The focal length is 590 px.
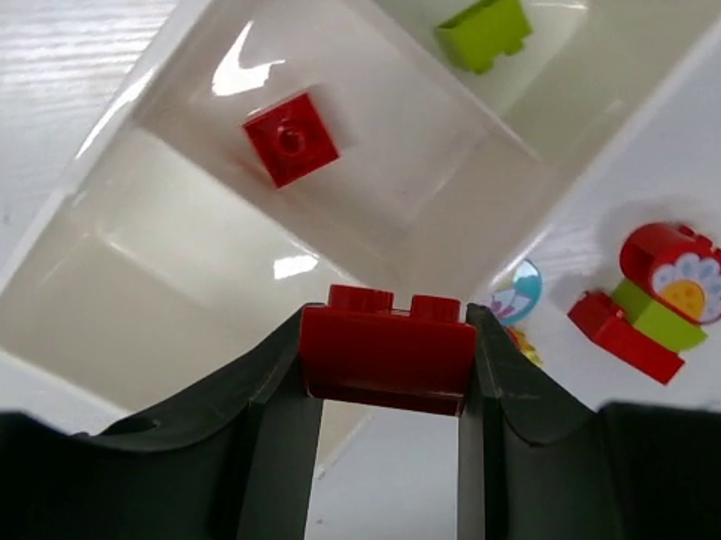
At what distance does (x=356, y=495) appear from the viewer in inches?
14.85

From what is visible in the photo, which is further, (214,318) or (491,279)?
(214,318)

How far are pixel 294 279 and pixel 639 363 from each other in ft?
0.651

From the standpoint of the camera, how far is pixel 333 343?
10.9 cm

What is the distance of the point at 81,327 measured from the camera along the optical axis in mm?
244

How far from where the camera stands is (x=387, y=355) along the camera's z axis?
108 mm

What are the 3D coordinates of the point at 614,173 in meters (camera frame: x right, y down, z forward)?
(0.138, -0.052, 0.308)

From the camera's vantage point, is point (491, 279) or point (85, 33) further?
point (85, 33)

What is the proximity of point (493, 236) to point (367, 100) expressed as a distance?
94mm

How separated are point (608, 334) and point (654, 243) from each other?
55 millimetres

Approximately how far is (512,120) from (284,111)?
0.359 feet

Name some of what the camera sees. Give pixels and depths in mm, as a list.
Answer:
- red brick (384,355): 108 mm

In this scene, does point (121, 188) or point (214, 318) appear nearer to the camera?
point (121, 188)

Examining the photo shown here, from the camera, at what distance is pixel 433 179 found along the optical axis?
29.7 cm

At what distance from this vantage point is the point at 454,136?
0.290m

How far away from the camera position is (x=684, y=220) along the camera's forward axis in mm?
324

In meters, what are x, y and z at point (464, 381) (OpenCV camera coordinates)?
(0.017, 0.018, 0.093)

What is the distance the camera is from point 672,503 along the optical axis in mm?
30
